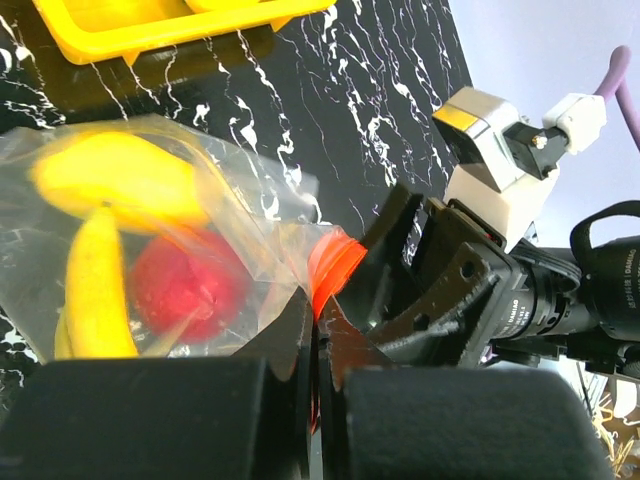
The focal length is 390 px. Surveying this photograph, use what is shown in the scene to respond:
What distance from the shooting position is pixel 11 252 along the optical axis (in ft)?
0.829

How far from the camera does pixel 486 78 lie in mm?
643

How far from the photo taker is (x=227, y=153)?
0.351 m

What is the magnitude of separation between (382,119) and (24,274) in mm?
395

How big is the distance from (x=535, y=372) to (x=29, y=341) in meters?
0.311

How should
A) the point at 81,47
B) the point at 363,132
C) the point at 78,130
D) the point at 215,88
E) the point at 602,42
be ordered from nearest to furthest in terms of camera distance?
the point at 81,47, the point at 78,130, the point at 215,88, the point at 363,132, the point at 602,42

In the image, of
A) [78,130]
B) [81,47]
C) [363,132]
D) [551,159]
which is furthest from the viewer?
[363,132]

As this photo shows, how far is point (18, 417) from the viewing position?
32mm

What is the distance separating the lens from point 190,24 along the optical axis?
269 millimetres

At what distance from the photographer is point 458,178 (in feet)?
0.715

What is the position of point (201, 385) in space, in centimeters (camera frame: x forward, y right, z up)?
(3.3, -1.0, -1.2)

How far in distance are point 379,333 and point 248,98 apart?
0.882 ft

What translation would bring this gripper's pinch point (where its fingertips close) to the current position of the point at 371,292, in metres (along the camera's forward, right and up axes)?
(0.090, 0.033, -0.011)

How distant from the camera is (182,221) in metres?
0.260

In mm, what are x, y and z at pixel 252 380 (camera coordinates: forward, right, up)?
(35, -6, -12)

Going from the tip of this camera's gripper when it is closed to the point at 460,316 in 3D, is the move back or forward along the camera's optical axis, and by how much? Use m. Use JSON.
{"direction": "forward", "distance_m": 0.033}

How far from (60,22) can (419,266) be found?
0.251 m

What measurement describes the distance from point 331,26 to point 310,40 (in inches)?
1.56

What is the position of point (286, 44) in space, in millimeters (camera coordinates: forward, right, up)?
(395, -36, 203)

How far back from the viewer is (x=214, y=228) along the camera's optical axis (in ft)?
0.852

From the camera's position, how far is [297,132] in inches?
15.79

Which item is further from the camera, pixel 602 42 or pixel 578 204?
pixel 578 204

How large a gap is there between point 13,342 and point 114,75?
202 millimetres

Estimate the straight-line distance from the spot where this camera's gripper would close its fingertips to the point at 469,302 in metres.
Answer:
0.071

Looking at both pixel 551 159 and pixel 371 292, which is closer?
pixel 551 159

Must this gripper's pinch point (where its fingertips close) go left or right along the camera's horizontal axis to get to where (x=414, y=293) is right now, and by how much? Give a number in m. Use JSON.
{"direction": "right", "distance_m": 0.058}

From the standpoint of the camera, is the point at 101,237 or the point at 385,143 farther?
the point at 385,143
